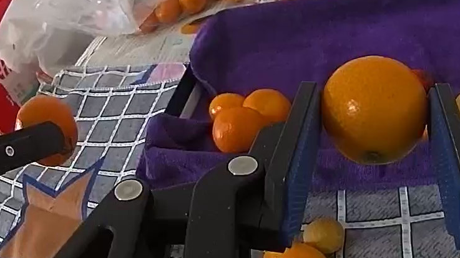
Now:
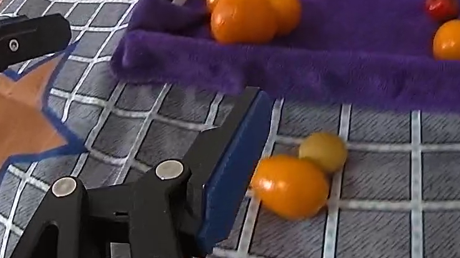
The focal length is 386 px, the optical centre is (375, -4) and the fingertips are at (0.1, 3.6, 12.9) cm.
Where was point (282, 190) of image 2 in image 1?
out of view
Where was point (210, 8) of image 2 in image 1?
[212, 119]
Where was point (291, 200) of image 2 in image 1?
out of view
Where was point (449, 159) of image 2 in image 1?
[436, 226]
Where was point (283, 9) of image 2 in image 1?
[273, 115]
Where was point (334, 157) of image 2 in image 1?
[332, 239]
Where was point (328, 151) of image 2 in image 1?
[326, 235]
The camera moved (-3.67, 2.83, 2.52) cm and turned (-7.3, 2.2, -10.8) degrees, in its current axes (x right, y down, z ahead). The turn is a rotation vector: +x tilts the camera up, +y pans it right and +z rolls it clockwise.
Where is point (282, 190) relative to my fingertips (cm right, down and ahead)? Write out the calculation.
Same point in image 1: out of view, so can't triangulate
Estimated depth ≈ 16.1 cm
Right of the camera ≈ -4.3 cm
Down from the camera ≈ 9.1 cm
From the fingertips = (right, down, depth) - fingertips = (-4.3, 9.1, 16.1) - (0.1, 3.6, 12.9) = (-4.4, 5.5, 3.2) cm
Between the fingers? no
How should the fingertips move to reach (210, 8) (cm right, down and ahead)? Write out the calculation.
Same point in image 1: (212, 119)
Lens distortion: too large to triangulate
Estimated depth ≈ 26.9 cm
Right of the camera ≈ -12.3 cm
Down from the camera ≈ 0.9 cm
From the fingertips = (right, down, depth) - fingertips = (-12.3, 0.9, 26.9) - (0.1, 3.6, 12.9) = (-12.4, -2.7, 14.0) cm
Between the fingers? no
